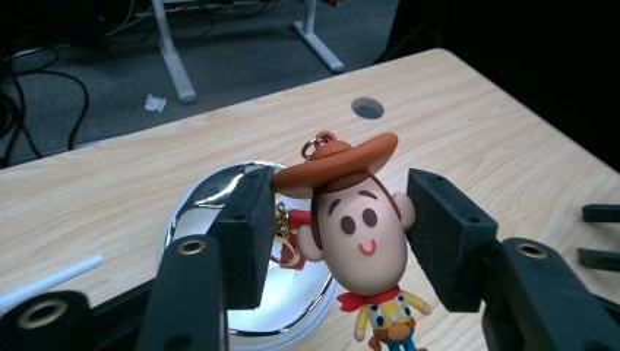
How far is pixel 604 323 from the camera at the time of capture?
0.048 m

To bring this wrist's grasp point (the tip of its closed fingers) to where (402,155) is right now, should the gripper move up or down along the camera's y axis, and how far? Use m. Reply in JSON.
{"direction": "up", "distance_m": 0.032}

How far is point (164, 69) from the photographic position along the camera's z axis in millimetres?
1480

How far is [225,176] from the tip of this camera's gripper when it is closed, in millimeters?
131

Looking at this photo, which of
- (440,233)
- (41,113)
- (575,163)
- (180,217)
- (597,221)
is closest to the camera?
(440,233)

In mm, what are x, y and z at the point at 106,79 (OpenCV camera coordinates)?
(-898, -423, 1392)

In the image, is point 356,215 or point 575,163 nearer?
point 356,215

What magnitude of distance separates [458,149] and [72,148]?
1.285m

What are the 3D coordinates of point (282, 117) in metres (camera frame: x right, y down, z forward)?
(-0.036, -0.079, 0.440)

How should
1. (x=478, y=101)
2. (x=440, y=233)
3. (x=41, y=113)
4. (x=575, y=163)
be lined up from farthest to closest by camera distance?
(x=41, y=113) → (x=478, y=101) → (x=575, y=163) → (x=440, y=233)

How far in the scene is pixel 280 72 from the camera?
156.6 cm

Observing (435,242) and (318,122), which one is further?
(318,122)

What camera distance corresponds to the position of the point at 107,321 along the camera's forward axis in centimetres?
6.1

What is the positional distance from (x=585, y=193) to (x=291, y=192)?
49.0 centimetres

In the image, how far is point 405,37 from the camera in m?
1.379

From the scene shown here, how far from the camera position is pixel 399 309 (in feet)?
0.283

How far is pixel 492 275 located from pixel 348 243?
3.4cm

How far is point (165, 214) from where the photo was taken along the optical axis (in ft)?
1.085

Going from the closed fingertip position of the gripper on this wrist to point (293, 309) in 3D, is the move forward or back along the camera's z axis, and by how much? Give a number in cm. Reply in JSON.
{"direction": "forward", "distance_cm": 12.0}

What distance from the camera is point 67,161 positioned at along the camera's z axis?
356 mm

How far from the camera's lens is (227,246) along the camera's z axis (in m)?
0.074

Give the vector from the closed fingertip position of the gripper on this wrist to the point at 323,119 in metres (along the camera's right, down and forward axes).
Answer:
(0.011, -0.085, 0.334)

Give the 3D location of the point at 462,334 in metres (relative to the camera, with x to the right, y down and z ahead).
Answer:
(0.143, 0.147, 0.290)

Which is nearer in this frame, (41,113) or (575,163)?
(575,163)

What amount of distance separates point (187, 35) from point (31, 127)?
84.8 cm

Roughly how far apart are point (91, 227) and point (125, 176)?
0.216ft

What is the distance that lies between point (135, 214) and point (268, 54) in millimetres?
1481
